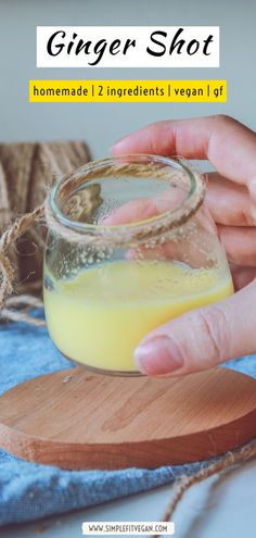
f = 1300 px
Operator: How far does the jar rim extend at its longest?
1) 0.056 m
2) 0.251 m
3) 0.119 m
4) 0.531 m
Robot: 1
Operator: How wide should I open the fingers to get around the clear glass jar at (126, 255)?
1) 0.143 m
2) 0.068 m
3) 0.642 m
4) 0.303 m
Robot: 2
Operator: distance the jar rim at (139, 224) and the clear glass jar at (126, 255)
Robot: 0.014 m
